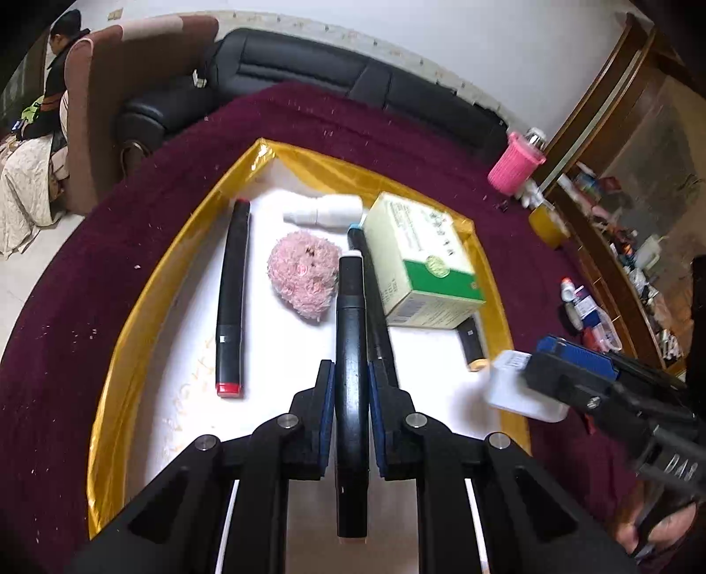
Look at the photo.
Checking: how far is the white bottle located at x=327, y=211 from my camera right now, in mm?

around 209 mm

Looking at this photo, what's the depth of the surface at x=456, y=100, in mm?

around 1159 mm

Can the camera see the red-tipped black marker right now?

yes

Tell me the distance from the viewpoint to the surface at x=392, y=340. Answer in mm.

around 183 mm

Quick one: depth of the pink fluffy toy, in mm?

around 153 mm

